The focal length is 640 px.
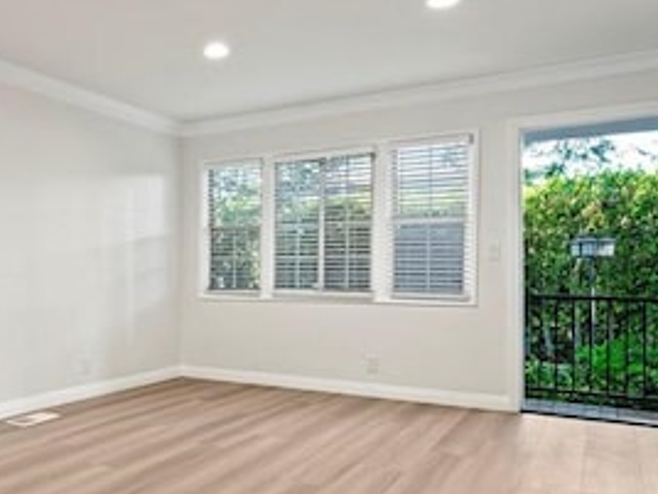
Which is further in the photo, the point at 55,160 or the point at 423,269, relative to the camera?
the point at 423,269

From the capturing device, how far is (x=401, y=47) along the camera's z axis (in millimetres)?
4529

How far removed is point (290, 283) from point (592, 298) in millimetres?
2620

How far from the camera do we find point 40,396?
4410mm

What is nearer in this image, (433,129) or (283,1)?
(283,1)

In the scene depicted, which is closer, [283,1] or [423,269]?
[283,1]

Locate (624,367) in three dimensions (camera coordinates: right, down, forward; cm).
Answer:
(249, 110, 657)

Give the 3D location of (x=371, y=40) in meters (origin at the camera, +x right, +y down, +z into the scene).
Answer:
(0.21, -1.32, 4.34)

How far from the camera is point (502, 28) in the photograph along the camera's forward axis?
430 cm

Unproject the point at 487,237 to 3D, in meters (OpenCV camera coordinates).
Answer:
(1.10, -0.06, 5.31)

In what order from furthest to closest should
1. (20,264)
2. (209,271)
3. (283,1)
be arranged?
1. (209,271)
2. (20,264)
3. (283,1)

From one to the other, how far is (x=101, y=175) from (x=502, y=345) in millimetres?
3446

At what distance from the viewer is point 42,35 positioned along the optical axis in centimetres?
374

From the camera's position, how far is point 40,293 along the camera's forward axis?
14.6ft

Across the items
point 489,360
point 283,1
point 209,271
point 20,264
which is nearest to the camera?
point 283,1

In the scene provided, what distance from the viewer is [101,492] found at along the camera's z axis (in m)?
2.85

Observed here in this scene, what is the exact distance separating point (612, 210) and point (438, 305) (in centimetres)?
253

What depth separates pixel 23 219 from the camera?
4.32 m

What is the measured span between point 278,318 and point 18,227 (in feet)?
8.39

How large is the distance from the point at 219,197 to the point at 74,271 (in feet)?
6.22

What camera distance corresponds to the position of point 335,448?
3.92m

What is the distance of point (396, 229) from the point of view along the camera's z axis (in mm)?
5665

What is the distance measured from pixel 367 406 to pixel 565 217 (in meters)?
3.20
